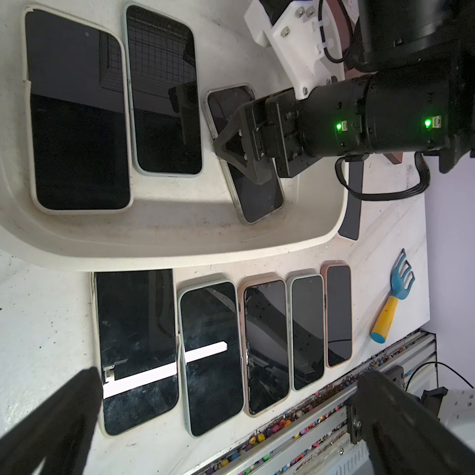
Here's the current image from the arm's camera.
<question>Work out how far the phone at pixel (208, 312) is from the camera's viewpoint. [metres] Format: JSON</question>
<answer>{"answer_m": 0.294}</answer>
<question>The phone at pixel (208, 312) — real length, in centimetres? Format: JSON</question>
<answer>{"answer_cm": 14.9}</answer>
